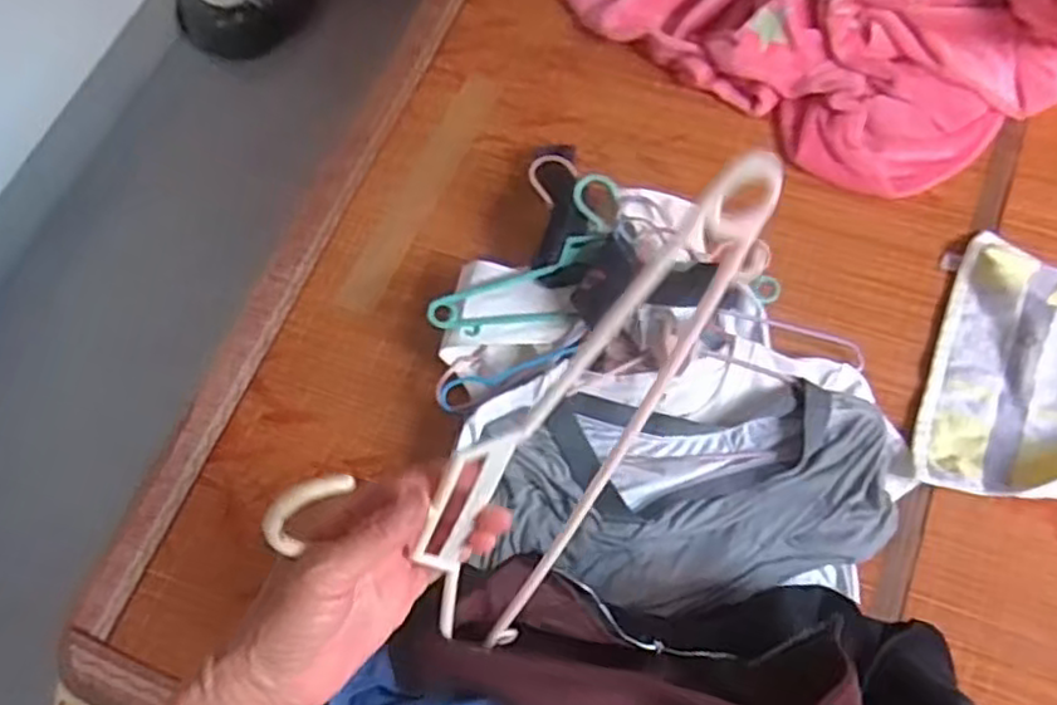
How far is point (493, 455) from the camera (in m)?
0.354
